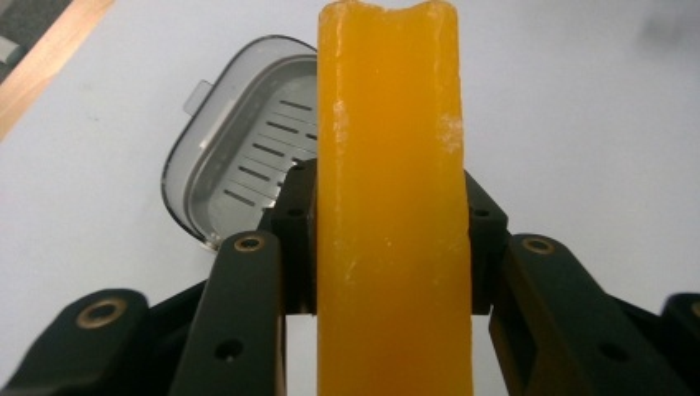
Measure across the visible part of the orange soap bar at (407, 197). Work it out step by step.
Physical size ≈ 3.3 cm
Endpoints: (317, 199), (466, 197)
Size in the image = sqrt((466 - 317)^2 + (199 - 197)^2) = 149 px
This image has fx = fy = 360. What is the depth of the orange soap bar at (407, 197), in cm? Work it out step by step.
Distance = focal length * physical size / size in the image = 360 * 3.3 / 149 = 8.0 cm
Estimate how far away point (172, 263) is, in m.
0.23
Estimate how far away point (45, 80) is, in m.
0.30
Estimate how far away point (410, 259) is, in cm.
7.6
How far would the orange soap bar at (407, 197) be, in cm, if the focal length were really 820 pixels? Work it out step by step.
Distance = focal length * physical size / size in the image = 820 * 3.3 / 149 = 18.2 cm
